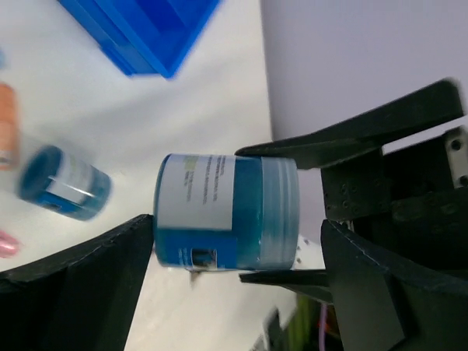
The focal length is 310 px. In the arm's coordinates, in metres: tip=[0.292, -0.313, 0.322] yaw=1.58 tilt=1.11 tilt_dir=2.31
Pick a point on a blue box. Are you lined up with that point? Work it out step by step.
Blue box: at (161, 33)
Going straight down, the gripper lands at: (6, 165)
Gap right in the image ≈ 0.197 m
Gap up in the image ≈ 0.160 m
Image right, in the arm's axes = (cos(yaw), sin(yaw)) = (cos(1.58), sin(1.58)) = (-0.009, 1.000)
Image up, in the arm's axes = (-sin(yaw), cos(yaw)) = (-1.000, -0.009)
Move = gap right × image right + gap up × image up = 0.197 × (-0.009, 1.000) + 0.160 × (-1.000, -0.009) = (-0.162, 0.196) m
Goal = tip + move = (0.292, -0.313) + (-0.162, 0.196) = (0.130, -0.117) m
Length of the move = √((-0.162)² + 0.196²) = 0.254 m
Lined up (within 0.02 m)? 0.254 ≥ 0.02, so no
